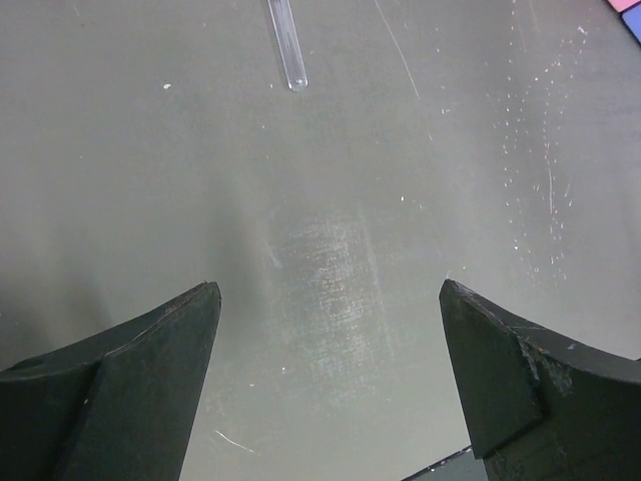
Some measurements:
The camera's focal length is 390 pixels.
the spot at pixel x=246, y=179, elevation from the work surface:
0 centimetres
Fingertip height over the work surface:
10 centimetres
